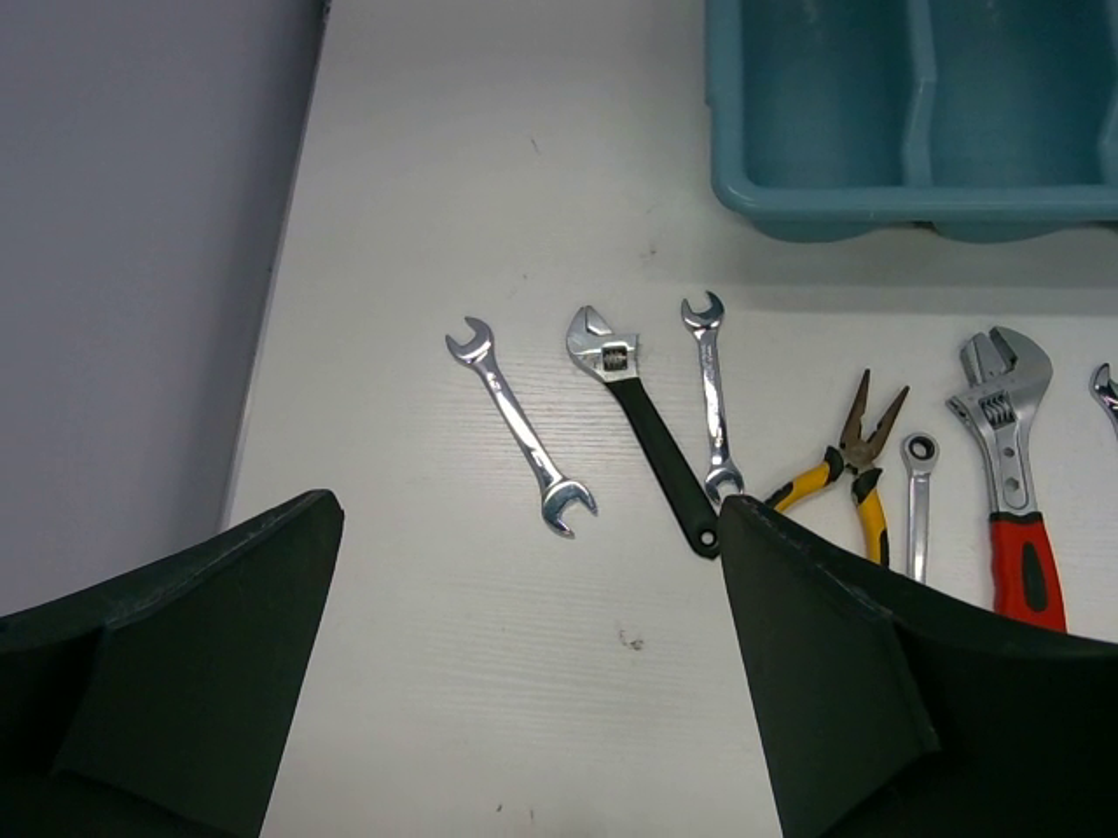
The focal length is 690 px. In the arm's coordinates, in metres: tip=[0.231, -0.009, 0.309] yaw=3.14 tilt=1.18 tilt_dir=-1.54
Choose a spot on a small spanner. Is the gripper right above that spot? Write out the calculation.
Small spanner: at (704, 323)
Where the gripper would land: (587, 594)
Offset right in the image: about 0.085 m
Offset up in the image: about 0.182 m
Image right, in the arm's axes = (cos(yaw), sin(yaw)) = (cos(3.14), sin(3.14)) = (-1.000, 0.002)
Image up, in the arm's axes = (-sin(yaw), cos(yaw)) = (-0.002, -1.000)
Move = offset right * image right + offset up * image up = 0.085 * (-1.000, 0.002) + 0.182 * (-0.002, -1.000) = (-0.085, -0.182) m
Goal = tip + move = (0.231, -0.009) + (-0.085, -0.182) = (0.146, -0.191) m
Distance to move = sqrt((-0.085)^2 + (-0.182)^2) = 0.201 m
Lined up (within 0.02 m)? 0.201 >= 0.02, so no
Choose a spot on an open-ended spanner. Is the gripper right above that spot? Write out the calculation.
Open-ended spanner: at (1007, 367)
Where the gripper would land: (587, 594)
Offset right in the image: about 0.275 m
Offset up in the image: about 0.139 m
Image right, in the arm's axes = (cos(yaw), sin(yaw)) = (cos(3.14), sin(3.14)) = (-1.000, 0.002)
Image up, in the arm's axes = (-sin(yaw), cos(yaw)) = (-0.002, -1.000)
Move = offset right * image right + offset up * image up = 0.275 * (-1.000, 0.002) + 0.139 * (-0.002, -1.000) = (-0.275, -0.138) m
Goal = tip + move = (0.231, -0.009) + (-0.275, -0.138) = (-0.044, -0.147) m
Distance to move = sqrt((-0.275)^2 + (-0.138)^2) = 0.308 m
Lined up (within 0.02 m)? 0.308 >= 0.02, so no
